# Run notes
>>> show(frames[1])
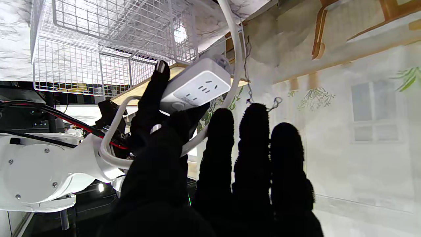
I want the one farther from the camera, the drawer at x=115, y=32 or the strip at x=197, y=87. Farther: the drawer
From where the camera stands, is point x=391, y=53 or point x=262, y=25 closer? Point x=391, y=53 is nearer the lens.
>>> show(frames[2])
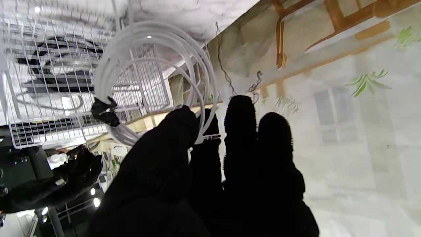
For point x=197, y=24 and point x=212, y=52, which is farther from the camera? Point x=212, y=52.
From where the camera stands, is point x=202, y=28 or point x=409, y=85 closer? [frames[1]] That's point x=409, y=85.
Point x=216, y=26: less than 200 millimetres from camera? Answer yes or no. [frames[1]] No.
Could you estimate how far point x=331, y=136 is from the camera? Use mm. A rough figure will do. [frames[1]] That's 492 millimetres.
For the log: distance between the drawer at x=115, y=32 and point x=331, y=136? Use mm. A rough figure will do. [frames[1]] Around 655 millimetres, point to point.
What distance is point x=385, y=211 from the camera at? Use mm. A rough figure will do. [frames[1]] Around 390 millimetres.
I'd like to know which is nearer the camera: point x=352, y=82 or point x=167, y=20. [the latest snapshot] point x=167, y=20
